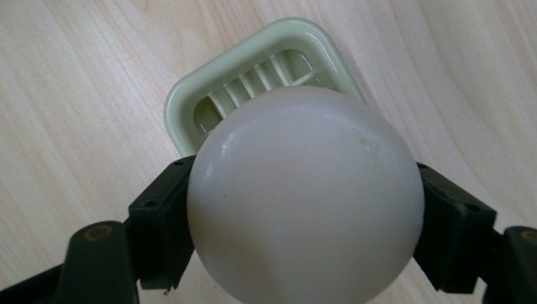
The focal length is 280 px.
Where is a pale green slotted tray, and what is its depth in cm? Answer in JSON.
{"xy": [288, 56], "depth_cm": 13.4}
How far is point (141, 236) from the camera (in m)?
0.067
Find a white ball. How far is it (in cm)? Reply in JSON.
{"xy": [307, 190], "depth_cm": 6.9}
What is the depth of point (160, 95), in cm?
15.6
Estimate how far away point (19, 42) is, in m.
0.155
